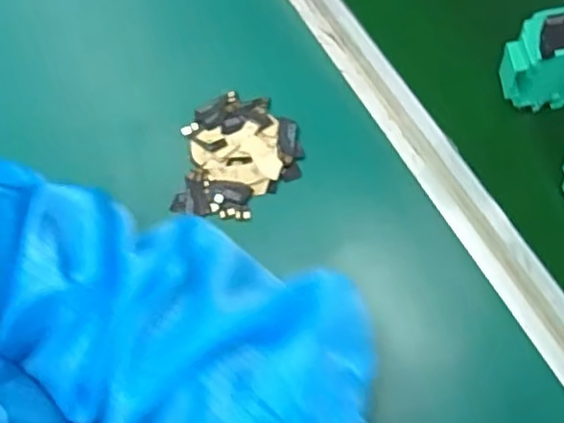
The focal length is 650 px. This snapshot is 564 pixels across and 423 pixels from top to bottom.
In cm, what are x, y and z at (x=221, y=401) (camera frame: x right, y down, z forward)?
(-2.5, 8.3, 30.1)

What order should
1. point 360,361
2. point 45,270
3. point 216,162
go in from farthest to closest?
point 216,162, point 360,361, point 45,270

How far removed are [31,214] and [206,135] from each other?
0.606 feet

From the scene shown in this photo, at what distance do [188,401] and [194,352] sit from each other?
0.021m

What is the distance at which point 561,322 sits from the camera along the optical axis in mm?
399

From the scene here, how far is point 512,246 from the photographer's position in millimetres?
423

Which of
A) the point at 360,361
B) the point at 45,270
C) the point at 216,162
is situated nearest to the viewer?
the point at 45,270

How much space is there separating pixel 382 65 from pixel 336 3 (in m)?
0.074

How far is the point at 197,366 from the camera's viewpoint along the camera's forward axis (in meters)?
0.309

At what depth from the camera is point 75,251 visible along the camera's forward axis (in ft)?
1.052

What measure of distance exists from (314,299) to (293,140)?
0.543 ft

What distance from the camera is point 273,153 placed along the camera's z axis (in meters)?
0.461

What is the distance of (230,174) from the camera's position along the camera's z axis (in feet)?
1.515

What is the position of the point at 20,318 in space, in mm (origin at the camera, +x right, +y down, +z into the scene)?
(-110, 44, 296)

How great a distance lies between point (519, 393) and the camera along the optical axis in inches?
16.20

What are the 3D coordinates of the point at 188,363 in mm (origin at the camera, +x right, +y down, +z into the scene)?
(-41, 68, 309)

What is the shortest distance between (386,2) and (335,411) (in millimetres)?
366

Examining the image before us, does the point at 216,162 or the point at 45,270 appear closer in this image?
the point at 45,270

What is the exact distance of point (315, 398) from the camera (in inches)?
12.10

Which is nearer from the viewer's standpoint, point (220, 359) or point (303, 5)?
point (220, 359)

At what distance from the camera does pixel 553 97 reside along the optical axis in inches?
17.47

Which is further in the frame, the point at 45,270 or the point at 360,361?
the point at 360,361
